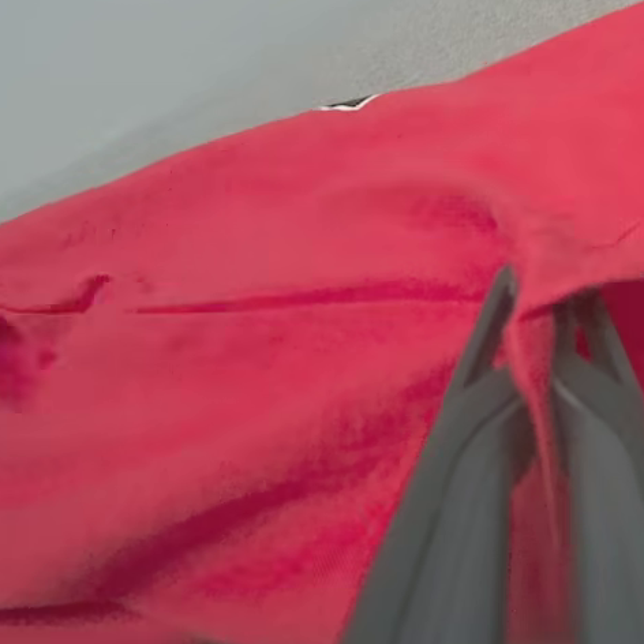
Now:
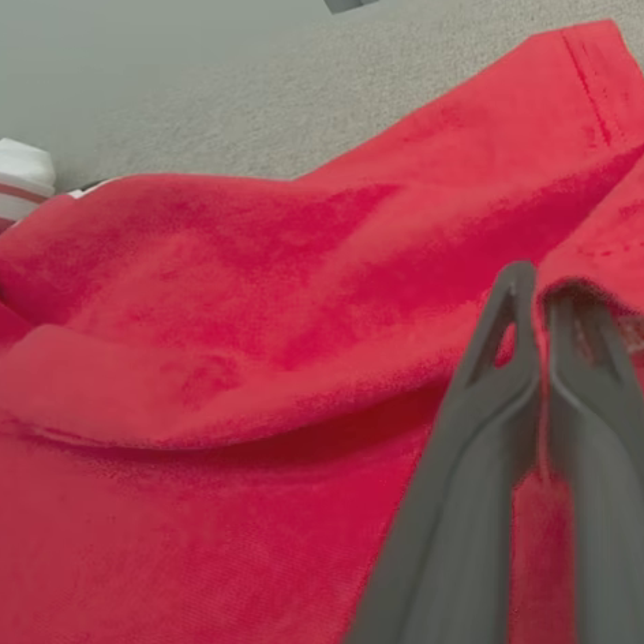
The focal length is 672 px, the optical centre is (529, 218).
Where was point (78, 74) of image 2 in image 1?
[253, 38]
